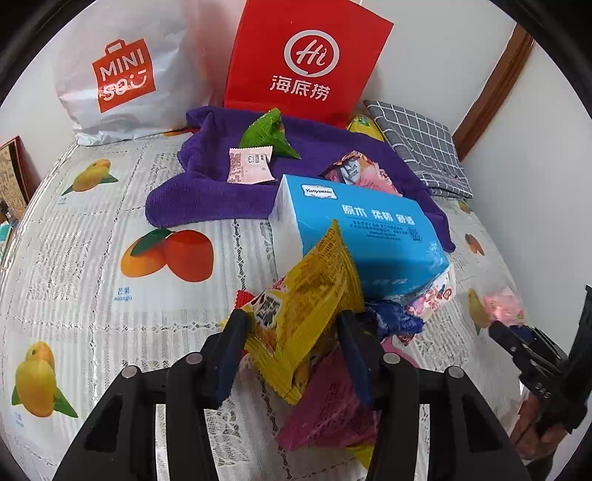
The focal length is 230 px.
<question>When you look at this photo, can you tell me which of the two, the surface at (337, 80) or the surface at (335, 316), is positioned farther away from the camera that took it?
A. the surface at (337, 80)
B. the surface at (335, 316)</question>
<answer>A.</answer>
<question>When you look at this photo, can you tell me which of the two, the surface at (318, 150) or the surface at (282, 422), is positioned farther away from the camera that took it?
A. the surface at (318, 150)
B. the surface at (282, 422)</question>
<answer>A.</answer>
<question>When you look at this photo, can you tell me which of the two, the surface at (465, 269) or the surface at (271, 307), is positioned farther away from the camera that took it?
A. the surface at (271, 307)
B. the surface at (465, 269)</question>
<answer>B.</answer>
